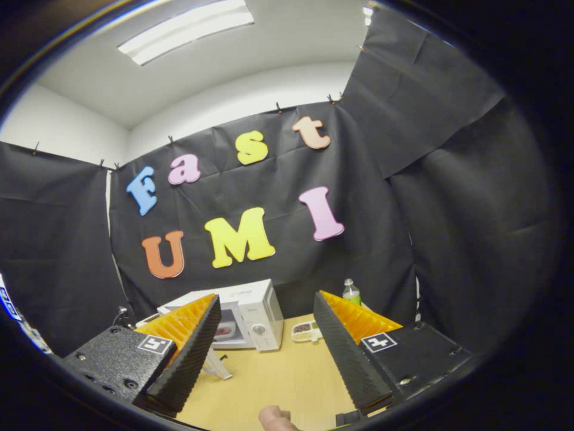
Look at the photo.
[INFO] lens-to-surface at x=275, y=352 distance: 49cm
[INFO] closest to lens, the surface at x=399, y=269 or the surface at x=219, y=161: the surface at x=399, y=269
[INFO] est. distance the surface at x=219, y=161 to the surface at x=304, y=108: 68cm
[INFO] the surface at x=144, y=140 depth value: 130cm
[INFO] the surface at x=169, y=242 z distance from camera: 93cm
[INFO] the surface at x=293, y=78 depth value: 135cm
